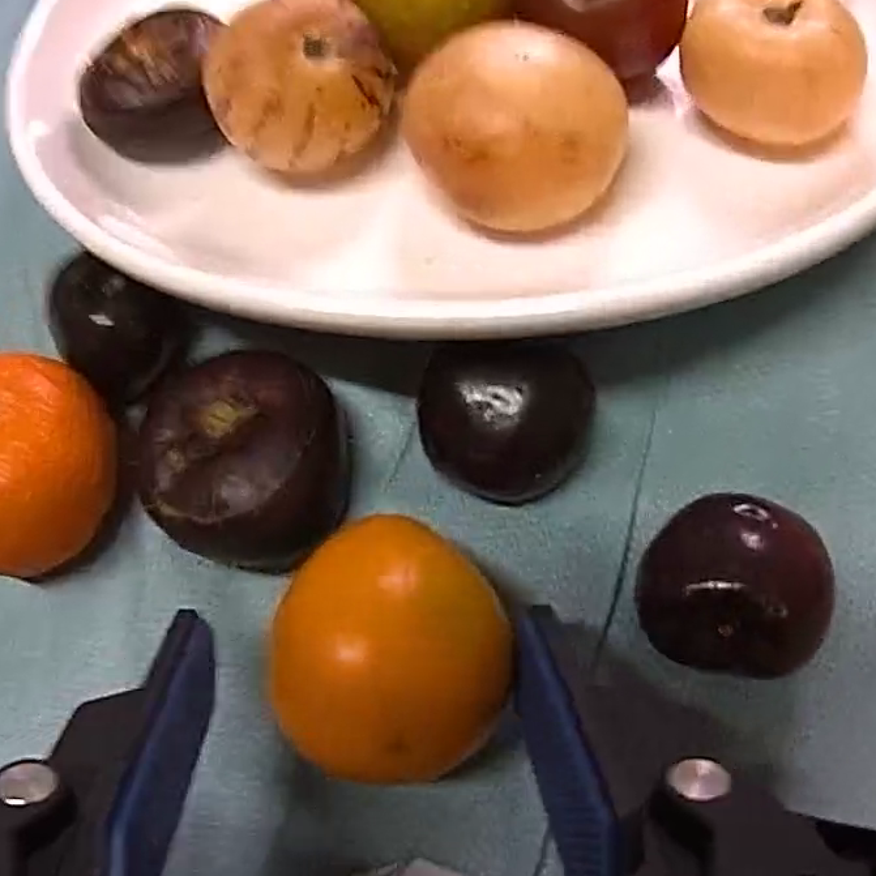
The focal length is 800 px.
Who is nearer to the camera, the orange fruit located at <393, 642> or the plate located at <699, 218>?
Should be the orange fruit.
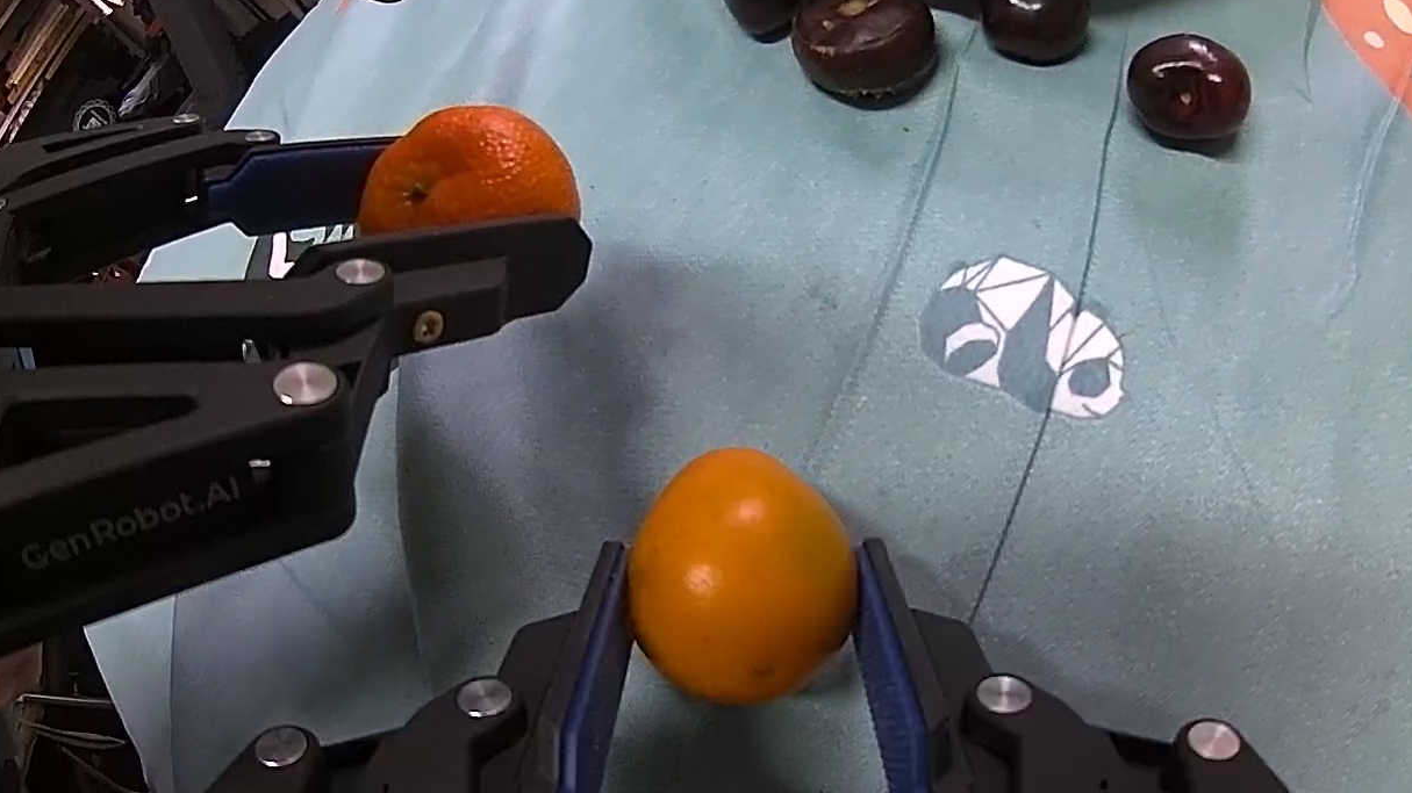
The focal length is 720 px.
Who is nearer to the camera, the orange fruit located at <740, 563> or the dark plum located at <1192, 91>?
Should be the orange fruit.
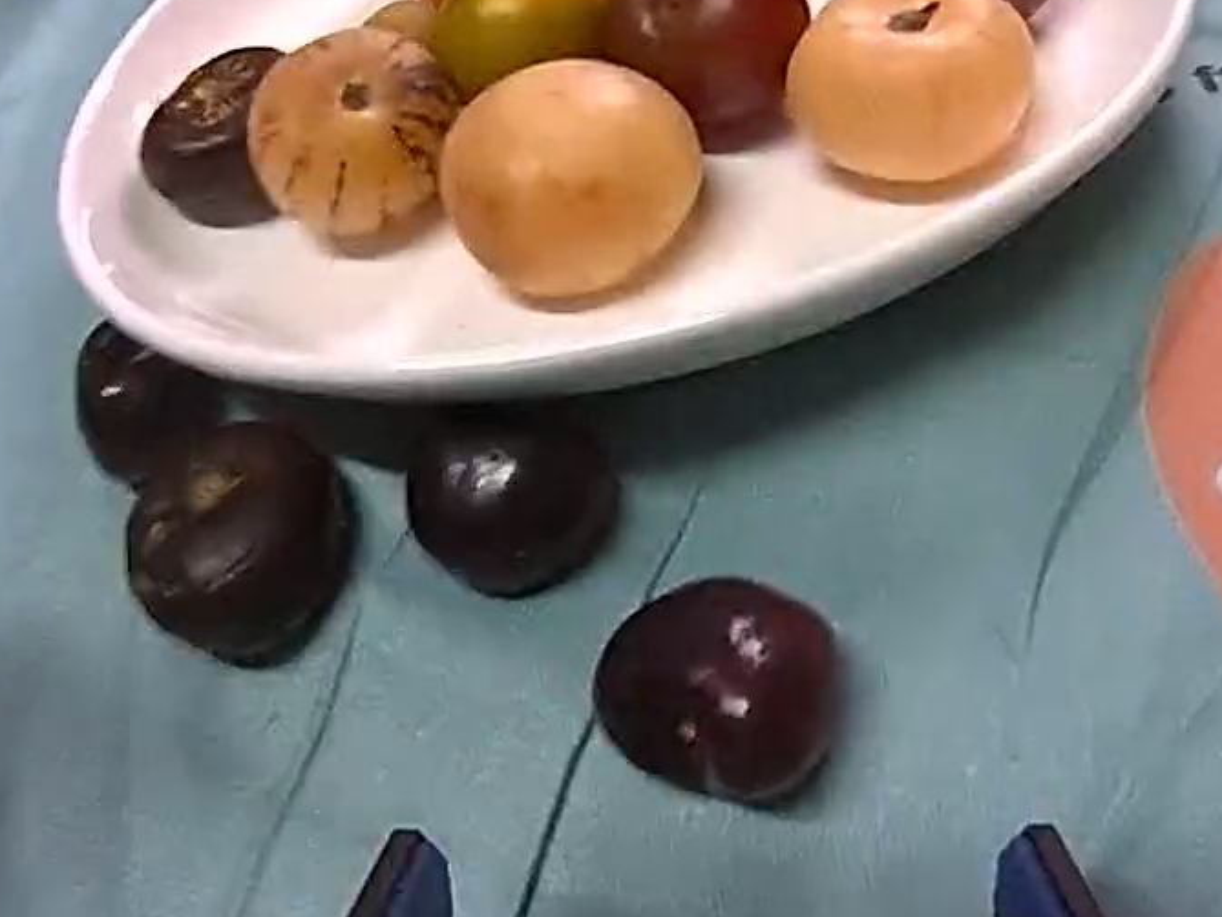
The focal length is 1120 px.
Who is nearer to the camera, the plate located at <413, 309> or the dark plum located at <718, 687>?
Should be the dark plum.
